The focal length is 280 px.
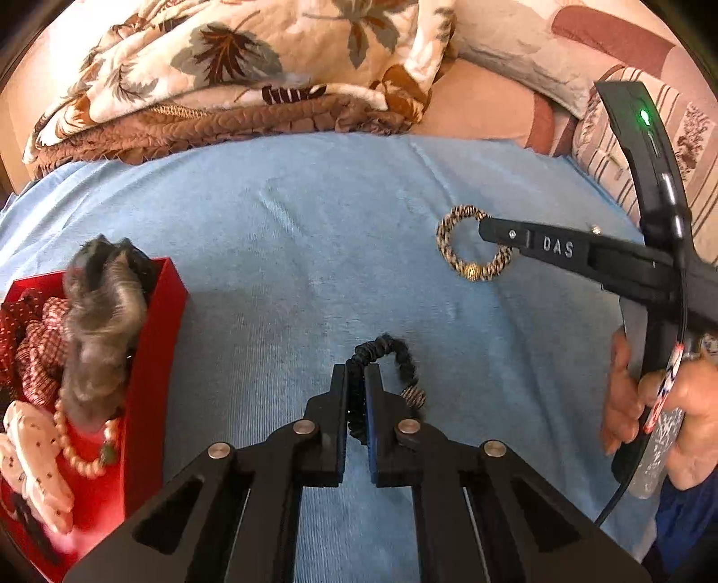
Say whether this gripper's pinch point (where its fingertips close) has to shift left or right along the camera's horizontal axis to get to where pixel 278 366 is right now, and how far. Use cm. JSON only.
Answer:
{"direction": "left", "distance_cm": 4.3}

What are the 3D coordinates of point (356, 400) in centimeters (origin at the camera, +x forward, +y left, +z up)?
(11.7, 0.0, -4.4)

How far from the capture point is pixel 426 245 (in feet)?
0.69

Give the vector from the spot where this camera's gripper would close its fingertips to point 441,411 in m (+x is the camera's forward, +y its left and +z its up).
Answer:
(0.009, -0.047, -0.026)

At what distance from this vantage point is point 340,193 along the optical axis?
24.0 cm

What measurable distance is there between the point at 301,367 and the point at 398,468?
0.09 m

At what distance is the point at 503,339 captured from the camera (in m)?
0.17

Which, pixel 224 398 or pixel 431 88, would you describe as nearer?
pixel 224 398

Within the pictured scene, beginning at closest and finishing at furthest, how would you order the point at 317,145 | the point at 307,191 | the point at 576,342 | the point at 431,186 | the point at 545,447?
the point at 545,447
the point at 576,342
the point at 307,191
the point at 431,186
the point at 317,145

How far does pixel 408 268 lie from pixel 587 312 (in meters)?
0.18

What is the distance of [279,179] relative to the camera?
248 millimetres

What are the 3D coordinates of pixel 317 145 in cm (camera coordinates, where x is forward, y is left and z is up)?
(30.3, 4.9, 19.5)

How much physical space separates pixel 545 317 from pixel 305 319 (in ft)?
0.60

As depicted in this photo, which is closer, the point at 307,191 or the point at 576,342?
the point at 576,342

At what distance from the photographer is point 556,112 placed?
1.245 ft

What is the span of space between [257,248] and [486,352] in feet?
0.57

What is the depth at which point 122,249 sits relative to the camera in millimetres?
93

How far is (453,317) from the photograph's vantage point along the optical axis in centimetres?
17.6

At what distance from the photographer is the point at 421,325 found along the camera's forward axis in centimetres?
17.1

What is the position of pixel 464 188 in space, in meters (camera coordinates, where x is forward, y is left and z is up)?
(0.273, -0.119, 0.126)

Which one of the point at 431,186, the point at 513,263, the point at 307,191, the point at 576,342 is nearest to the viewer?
the point at 576,342

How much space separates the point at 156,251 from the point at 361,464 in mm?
218

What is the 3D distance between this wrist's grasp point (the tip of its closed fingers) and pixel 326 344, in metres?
0.03

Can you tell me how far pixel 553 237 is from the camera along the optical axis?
9.3 cm

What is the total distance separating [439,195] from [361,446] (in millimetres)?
236

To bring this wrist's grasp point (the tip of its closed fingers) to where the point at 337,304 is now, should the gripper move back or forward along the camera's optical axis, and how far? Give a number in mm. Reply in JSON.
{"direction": "forward", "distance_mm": 42}

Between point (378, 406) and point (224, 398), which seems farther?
point (224, 398)
